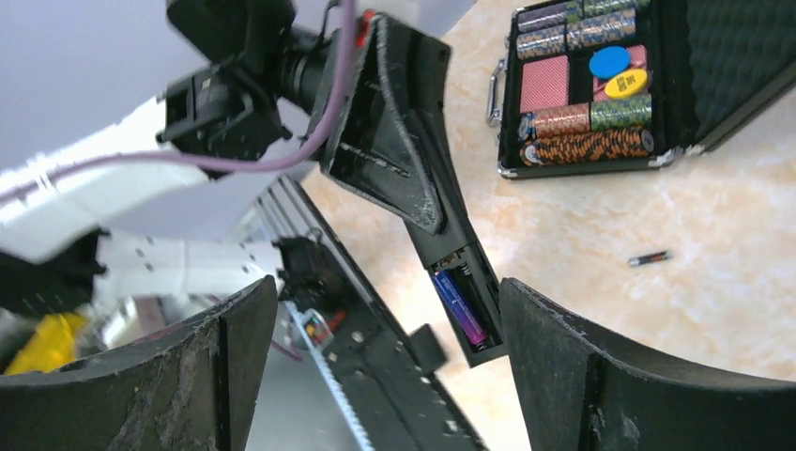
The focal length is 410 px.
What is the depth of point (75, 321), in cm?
90.5
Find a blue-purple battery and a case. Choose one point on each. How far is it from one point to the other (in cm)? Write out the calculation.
Blue-purple battery: at (454, 301), depth ≈ 22.2 cm
Case: at (720, 44), depth ≈ 42.7 cm
Offset in the image plane ≈ 39.1 cm
Depth offset = 42.7 − 22.2 = 20.5 cm
Total distance = √(offset in the image plane² + depth offset²) = √(39.1² + 20.5²) = 44.1 cm
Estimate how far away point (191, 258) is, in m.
0.456
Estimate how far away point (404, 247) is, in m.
0.628
